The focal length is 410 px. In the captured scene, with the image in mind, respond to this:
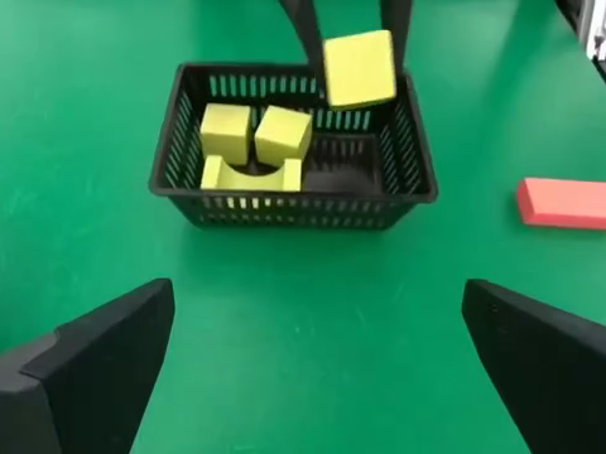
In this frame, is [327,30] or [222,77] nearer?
[222,77]

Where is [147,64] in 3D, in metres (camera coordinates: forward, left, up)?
(0.354, 0.139, 0.144)

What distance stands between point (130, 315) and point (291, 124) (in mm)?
216

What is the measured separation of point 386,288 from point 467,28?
300mm

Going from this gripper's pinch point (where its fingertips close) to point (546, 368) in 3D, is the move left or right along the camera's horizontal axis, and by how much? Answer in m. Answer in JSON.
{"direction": "right", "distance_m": 0.042}

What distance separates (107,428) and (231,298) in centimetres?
17.4

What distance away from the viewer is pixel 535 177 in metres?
0.314

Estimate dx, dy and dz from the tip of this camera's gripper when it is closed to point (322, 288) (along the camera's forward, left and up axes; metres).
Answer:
(0.146, -0.008, -0.018)

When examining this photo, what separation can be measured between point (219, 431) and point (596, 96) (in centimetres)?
40.3

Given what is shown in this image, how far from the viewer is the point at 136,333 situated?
0.085 m

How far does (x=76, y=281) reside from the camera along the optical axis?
0.246m

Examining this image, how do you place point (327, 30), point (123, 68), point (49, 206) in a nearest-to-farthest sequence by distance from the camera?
1. point (49, 206)
2. point (123, 68)
3. point (327, 30)

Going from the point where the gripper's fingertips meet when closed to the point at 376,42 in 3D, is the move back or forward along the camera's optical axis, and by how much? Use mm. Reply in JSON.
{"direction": "forward", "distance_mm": 71}

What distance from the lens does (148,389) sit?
0.297 ft

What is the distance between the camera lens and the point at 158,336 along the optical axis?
3.77 inches

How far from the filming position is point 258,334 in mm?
238

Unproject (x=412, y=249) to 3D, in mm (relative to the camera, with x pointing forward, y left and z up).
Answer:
(274, -71, -15)

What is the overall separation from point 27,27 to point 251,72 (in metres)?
0.259

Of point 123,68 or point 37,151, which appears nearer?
point 37,151

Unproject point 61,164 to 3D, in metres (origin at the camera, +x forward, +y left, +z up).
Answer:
(0.291, 0.179, 0.046)

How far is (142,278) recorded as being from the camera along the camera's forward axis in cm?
25.0

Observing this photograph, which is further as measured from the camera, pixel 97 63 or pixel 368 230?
pixel 97 63

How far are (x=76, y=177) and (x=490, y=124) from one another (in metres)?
0.325

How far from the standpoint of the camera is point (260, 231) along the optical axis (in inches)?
10.74

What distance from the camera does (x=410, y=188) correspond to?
0.250 m

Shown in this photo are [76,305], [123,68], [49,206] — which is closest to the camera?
[76,305]

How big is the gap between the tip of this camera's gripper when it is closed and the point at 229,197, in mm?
128
